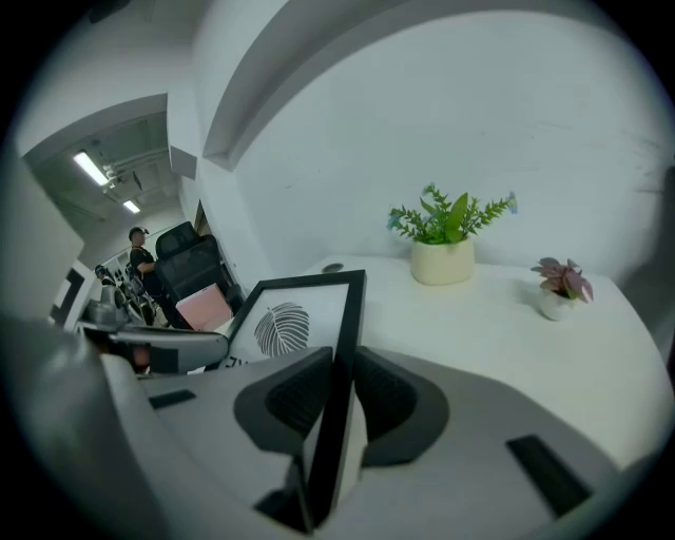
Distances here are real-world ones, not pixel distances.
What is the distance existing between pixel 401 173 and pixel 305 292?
13.45 inches

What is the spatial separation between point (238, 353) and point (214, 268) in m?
1.089

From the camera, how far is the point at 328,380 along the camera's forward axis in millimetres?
97

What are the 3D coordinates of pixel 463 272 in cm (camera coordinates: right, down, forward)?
(22.2, 0.7, 25.2)

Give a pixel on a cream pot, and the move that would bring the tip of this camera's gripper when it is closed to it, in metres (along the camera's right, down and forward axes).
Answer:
[446, 242], offset (0.188, -0.099, 0.141)

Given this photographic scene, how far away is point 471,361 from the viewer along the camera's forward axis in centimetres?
13.4

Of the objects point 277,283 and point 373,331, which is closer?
point 277,283

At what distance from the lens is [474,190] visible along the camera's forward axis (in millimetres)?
249

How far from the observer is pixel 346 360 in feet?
0.365

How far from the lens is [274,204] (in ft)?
2.188

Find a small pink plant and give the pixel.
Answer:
(561, 284)

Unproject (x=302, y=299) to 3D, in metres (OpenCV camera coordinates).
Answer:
(-0.042, 0.031, 0.158)

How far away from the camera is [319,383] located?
0.085 m

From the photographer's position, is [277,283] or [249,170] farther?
[249,170]

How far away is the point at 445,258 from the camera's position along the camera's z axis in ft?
0.814

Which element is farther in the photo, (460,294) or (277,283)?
(460,294)

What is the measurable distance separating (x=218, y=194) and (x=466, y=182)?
1.171m

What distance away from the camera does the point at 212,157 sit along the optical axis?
696 mm
